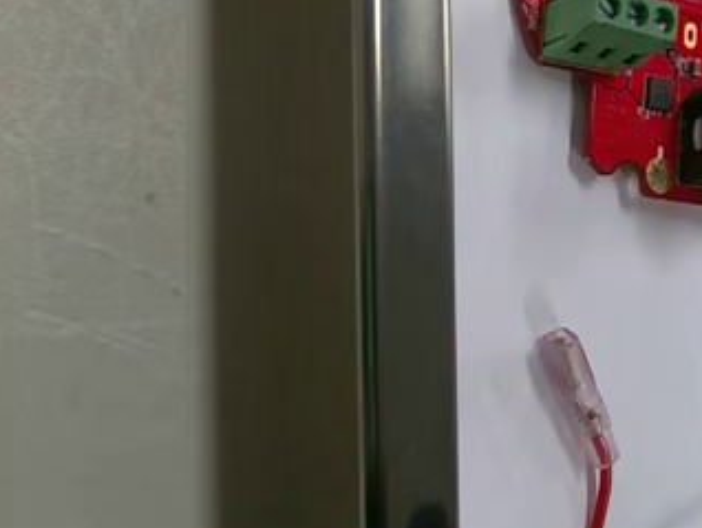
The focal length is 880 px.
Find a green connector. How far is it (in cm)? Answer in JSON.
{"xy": [581, 27], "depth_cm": 14.1}
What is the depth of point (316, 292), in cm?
12.2
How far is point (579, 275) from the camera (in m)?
0.156
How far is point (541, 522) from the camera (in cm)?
15.1
